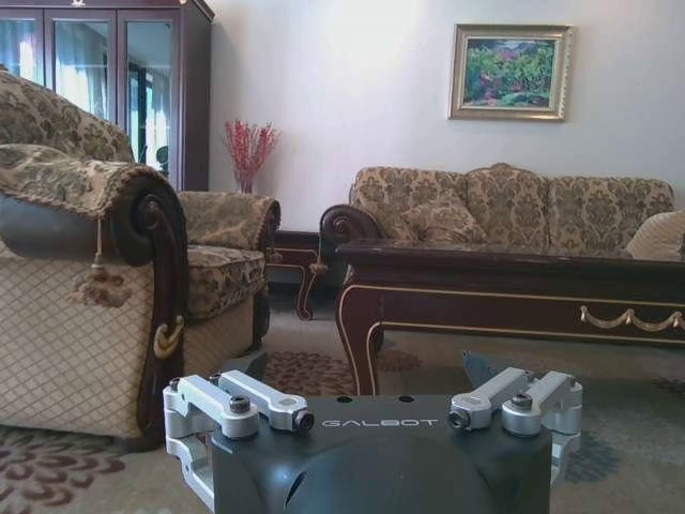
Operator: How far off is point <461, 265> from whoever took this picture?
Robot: 1.06 meters
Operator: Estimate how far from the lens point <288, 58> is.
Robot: 3.16 meters
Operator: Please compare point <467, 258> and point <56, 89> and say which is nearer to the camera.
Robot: Point <467, 258>
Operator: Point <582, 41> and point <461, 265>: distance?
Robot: 2.82 meters
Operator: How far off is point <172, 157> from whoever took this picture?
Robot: 2.88 meters
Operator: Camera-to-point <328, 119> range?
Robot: 3.17 meters
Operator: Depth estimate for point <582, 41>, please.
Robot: 2.95 meters
